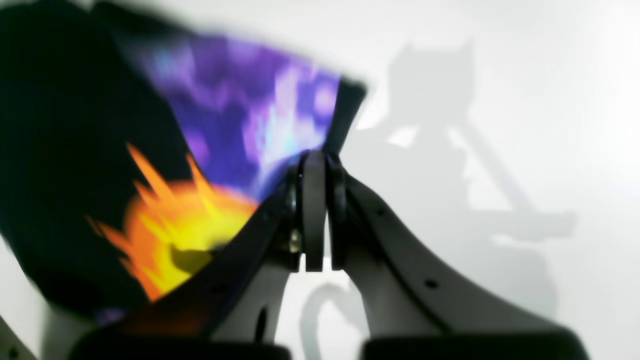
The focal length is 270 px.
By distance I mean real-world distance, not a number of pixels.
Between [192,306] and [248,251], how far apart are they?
19mm

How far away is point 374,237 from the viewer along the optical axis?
7.1 centimetres

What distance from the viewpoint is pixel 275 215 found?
84mm

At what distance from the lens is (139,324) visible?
4.9cm

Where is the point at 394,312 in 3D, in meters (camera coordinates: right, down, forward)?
(0.017, 0.030, 0.063)

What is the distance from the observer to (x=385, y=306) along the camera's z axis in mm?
68

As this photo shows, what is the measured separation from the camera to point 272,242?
7.4 cm

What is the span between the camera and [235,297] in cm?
5.5

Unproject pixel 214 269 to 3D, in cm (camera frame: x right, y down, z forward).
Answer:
(-2.5, 2.1, 6.4)

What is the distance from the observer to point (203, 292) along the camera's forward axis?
56 mm

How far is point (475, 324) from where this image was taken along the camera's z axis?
47 millimetres

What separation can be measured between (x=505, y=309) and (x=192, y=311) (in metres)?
0.059

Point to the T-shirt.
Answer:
[60,150]
